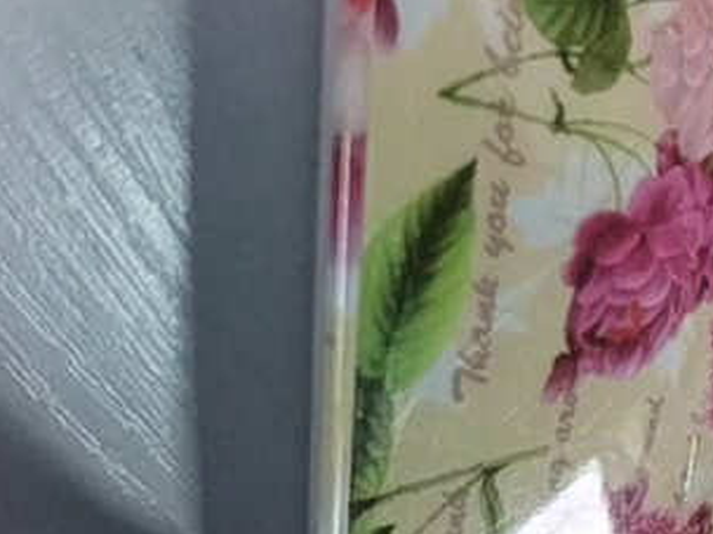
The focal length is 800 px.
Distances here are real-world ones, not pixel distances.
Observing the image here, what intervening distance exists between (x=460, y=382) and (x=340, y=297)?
22 millimetres

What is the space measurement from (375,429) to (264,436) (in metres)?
0.013

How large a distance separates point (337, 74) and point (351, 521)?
0.049m

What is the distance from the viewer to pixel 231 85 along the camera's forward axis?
0.065 meters

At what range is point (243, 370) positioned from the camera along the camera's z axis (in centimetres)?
7.4

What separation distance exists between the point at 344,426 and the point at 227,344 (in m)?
0.015

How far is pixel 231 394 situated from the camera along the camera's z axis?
2.94 inches

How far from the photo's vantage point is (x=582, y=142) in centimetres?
8.7

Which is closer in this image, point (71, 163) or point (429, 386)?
point (71, 163)

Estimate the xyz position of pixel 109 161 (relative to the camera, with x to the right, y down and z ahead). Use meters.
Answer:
(-0.020, -0.008, 0.062)

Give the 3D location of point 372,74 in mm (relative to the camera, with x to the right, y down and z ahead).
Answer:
(2, -17, 70)

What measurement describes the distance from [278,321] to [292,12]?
2.8 centimetres

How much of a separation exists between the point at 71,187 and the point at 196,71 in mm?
14

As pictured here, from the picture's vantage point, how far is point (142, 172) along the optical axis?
0.064 metres

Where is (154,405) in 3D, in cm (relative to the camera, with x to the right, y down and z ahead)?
(-1.8, 1.3, 7.1)

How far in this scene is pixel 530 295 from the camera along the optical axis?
3.56 inches

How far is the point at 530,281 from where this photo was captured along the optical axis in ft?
0.294

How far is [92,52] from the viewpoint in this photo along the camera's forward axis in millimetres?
58

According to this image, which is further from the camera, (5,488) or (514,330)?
(514,330)

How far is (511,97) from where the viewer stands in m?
0.079

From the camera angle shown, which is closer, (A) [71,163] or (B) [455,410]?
(A) [71,163]
